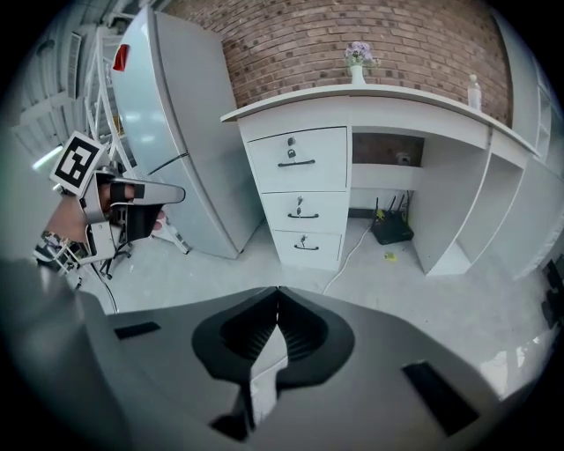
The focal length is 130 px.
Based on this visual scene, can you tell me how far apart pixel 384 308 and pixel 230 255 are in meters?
0.89

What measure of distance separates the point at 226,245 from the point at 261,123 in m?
0.65

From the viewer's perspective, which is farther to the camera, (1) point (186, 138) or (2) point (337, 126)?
(1) point (186, 138)

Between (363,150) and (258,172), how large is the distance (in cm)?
67.3

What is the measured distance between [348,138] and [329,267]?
592 mm

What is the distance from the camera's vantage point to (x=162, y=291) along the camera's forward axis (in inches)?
28.84

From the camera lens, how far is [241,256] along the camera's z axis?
882 mm

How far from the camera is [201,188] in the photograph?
55.4 centimetres

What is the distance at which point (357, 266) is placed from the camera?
65.0 centimetres

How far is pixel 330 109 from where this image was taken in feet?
0.86

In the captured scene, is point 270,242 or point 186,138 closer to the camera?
point 186,138

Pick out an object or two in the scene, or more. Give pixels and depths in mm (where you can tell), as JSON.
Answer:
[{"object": "top drawer", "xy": [297, 159], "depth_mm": 378}, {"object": "router", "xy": [389, 232], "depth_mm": 724}, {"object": "flower vase", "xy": [357, 62]}]

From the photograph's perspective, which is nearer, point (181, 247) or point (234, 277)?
point (234, 277)

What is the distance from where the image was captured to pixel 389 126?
9.50 inches

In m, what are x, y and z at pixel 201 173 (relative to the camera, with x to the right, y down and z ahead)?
(-0.362, -0.229, 0.545)

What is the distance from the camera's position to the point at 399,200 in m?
0.72

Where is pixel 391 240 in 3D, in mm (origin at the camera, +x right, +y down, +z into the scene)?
(699, 110, 689)

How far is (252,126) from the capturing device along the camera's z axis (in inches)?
13.66
